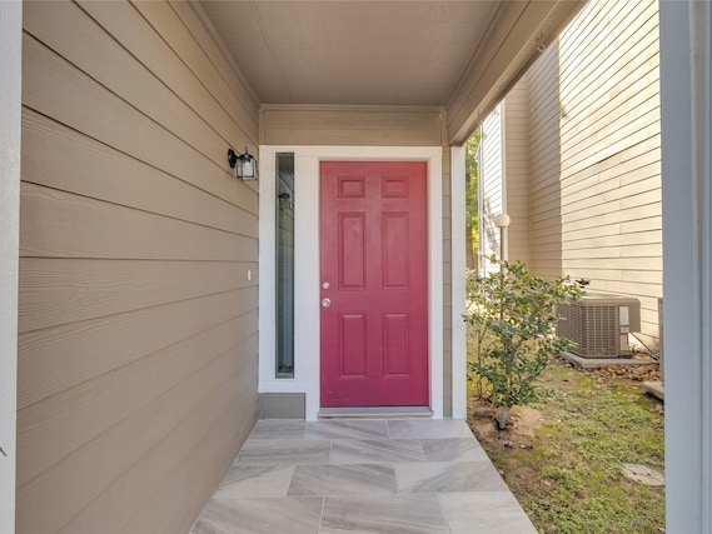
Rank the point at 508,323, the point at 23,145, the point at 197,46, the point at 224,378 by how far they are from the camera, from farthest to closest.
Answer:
the point at 508,323 > the point at 224,378 > the point at 197,46 > the point at 23,145

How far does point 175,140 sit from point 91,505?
1.33 meters

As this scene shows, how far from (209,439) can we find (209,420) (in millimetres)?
99

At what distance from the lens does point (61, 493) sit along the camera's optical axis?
3.15ft

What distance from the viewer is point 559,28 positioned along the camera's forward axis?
1408 millimetres

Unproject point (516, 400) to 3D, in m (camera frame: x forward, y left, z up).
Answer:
(2.51, -1.15, -0.96)

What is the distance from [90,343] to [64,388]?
135 mm

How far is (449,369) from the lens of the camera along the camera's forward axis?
9.20 feet

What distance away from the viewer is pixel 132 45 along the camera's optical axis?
127 cm

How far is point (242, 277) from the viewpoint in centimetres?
242

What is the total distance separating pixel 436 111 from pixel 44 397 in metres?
2.81

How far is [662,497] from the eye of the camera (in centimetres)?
181

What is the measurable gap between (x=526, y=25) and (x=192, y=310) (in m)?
1.93

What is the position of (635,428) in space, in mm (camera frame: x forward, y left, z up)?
(2465, -1982, -1145)

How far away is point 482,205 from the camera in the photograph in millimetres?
7793

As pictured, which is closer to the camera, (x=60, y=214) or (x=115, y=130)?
(x=60, y=214)

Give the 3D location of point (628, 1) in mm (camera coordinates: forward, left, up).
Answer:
(3825, -3005, 2918)

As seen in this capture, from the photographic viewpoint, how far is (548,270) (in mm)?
5693

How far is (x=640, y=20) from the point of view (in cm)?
367

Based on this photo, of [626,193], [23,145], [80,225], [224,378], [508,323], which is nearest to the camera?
[23,145]

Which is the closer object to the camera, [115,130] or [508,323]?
[115,130]

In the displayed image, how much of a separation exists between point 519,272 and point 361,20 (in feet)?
6.33

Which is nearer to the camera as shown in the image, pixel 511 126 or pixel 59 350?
pixel 59 350
